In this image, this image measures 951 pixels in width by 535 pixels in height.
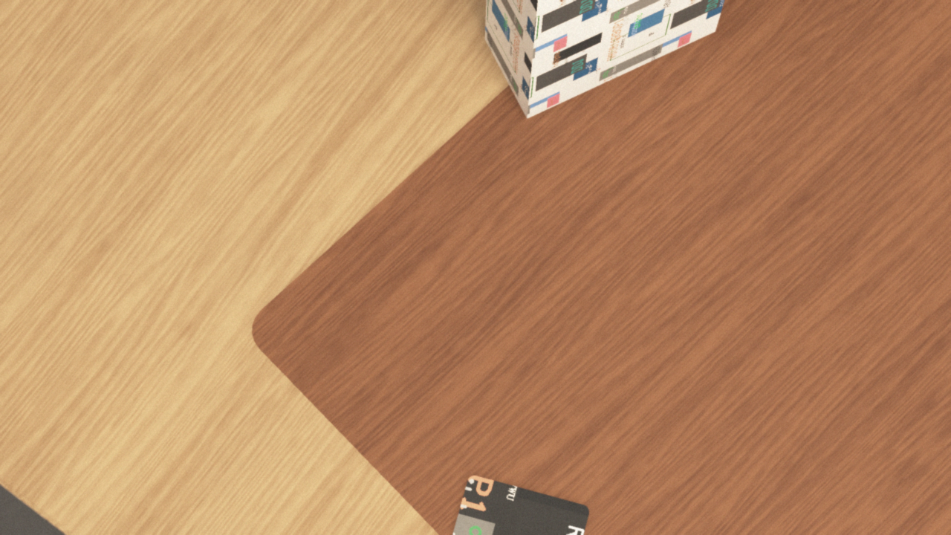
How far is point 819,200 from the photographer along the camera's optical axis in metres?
0.95

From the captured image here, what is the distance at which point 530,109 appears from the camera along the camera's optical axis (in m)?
0.95

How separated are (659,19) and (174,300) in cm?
24.6

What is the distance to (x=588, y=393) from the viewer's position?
0.93 meters

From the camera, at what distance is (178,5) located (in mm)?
978

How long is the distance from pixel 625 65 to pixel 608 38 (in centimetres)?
4.7

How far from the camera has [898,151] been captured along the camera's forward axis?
3.150 feet

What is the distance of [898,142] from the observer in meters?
0.96

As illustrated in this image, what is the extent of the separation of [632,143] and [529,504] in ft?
0.56

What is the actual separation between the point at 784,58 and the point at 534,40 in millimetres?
153

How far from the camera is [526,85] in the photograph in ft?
3.05

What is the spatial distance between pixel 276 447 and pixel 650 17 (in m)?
0.25

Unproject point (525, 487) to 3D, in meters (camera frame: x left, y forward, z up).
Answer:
(-0.022, 0.916, -0.094)

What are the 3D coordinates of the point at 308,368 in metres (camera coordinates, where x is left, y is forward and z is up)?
(0.073, 0.930, -0.044)

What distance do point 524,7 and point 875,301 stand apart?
212mm

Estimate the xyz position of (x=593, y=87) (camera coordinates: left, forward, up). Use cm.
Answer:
(-5.3, 96.6, 8.2)

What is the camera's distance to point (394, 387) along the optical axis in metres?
0.93

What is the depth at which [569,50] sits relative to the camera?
905 mm
